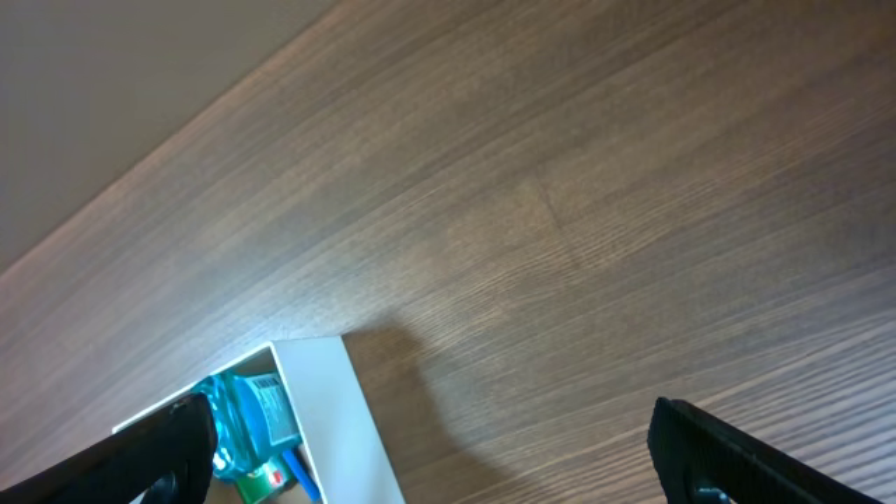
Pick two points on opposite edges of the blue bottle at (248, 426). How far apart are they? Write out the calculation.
Actual size ~ 7.2 cm
Opposite edges: (232, 372), (260, 465)
Size in the image = sqrt((260 - 232)**2 + (465 - 372)**2) = 97 px
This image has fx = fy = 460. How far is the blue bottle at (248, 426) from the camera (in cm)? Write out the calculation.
Depth = focal length * actual size / size in the image = 460 * 7.2 / 97 = 34.1 cm
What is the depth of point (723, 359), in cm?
33.4
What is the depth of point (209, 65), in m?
0.493
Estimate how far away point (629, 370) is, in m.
0.354
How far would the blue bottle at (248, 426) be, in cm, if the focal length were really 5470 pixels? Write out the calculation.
Depth = focal length * actual size / size in the image = 5470 * 7.2 / 97 = 406.0 cm
